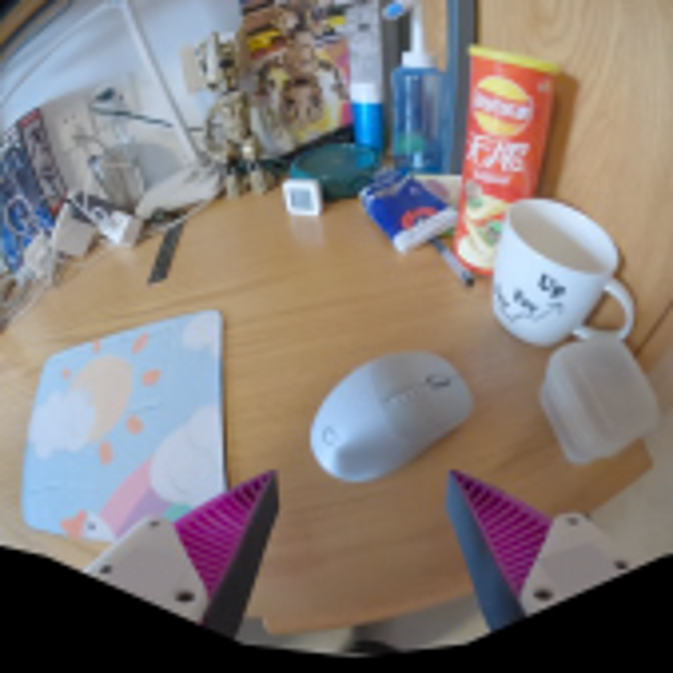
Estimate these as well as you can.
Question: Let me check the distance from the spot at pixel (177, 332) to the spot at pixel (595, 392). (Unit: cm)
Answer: approx. 34.5 cm

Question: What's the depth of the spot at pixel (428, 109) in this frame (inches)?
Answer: approx. 13.9 in

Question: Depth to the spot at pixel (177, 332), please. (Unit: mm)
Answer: approx. 306 mm

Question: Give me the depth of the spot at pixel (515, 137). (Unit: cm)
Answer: approx. 19.5 cm

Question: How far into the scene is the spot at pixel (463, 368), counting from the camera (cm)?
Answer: approx. 25.2 cm

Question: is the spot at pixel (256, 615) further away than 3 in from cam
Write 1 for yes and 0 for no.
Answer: 1

